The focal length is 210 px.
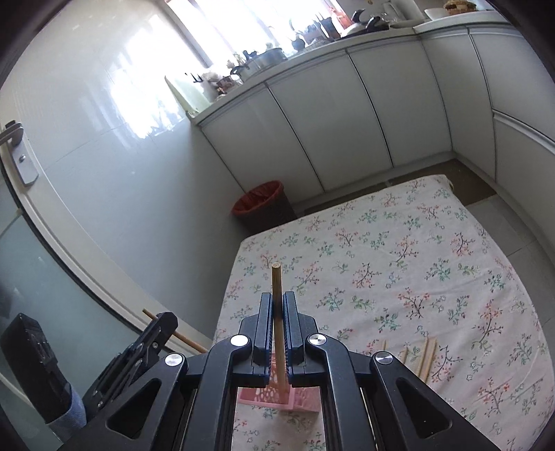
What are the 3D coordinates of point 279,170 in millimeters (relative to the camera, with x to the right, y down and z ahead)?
(5, -372, 1045)

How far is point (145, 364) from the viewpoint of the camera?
0.11m

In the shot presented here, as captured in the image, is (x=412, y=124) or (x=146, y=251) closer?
(x=146, y=251)

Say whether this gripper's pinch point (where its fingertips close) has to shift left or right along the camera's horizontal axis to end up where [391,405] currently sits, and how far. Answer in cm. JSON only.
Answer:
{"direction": "right", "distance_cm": 3.3}

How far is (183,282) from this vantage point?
2.043 feet

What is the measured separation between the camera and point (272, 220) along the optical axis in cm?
91.1

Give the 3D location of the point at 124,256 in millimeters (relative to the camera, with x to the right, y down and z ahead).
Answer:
(-405, 32, 457)

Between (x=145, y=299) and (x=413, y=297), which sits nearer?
(x=413, y=297)

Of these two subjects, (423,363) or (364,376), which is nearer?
(364,376)

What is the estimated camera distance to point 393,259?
354 mm

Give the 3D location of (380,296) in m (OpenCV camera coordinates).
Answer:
(0.169, 0.088, 0.321)

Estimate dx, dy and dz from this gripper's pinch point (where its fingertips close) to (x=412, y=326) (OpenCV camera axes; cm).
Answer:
(19.8, 8.6, 12.6)

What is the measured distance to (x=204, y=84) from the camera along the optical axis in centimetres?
106.4

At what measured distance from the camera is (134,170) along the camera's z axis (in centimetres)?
53.8

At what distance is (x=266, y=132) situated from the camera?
2.992 ft

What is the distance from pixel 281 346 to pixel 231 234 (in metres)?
0.85

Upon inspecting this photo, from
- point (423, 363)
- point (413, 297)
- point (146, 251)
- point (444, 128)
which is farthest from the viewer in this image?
point (444, 128)

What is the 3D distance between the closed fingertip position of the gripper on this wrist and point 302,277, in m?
0.32

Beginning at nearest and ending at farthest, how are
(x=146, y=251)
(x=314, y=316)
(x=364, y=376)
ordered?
(x=364, y=376) → (x=314, y=316) → (x=146, y=251)

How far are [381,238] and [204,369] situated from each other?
41.8cm

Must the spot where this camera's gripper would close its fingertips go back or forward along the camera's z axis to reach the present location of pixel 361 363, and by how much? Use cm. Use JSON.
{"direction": "back", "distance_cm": 5.9}

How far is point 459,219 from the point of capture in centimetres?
31.4

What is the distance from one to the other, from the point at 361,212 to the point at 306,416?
1.437 feet

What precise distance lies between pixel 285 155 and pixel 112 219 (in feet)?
2.65

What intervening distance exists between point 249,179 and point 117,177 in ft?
2.35

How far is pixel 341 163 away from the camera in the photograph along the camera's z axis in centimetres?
97.9

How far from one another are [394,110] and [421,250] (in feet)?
2.65
